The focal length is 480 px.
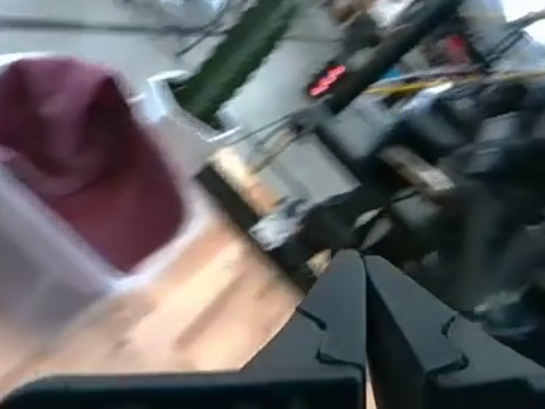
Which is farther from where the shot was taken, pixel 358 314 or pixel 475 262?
pixel 475 262

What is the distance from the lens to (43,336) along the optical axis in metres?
0.485

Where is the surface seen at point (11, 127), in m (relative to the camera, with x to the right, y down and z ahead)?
(-0.236, -0.071, 0.460)

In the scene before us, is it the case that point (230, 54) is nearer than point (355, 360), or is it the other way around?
point (355, 360)

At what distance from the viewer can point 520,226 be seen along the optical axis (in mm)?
293

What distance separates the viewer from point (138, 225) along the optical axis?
507mm

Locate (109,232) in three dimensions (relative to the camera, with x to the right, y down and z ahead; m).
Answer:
(-0.163, 0.028, 0.505)

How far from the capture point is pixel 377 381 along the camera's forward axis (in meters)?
0.086

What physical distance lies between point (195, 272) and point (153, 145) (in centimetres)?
26.2

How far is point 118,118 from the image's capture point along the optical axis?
47.0 cm

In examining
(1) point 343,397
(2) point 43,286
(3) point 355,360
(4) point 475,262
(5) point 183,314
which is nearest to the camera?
(1) point 343,397

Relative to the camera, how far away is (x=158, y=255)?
49.4cm

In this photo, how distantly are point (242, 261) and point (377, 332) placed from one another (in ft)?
2.335

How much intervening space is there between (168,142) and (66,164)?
20.6cm

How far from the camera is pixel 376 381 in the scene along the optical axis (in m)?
0.087

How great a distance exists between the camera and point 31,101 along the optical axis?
456mm

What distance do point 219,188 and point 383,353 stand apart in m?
0.797

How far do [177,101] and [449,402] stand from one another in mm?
668

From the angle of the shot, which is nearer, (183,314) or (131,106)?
(131,106)

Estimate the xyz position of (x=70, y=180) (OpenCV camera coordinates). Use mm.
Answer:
(-194, -24, 488)

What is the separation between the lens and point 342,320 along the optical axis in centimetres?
7.2

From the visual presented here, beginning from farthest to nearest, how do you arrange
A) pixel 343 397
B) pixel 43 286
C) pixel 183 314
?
pixel 183 314 > pixel 43 286 > pixel 343 397

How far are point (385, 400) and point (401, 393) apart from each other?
1.1 cm
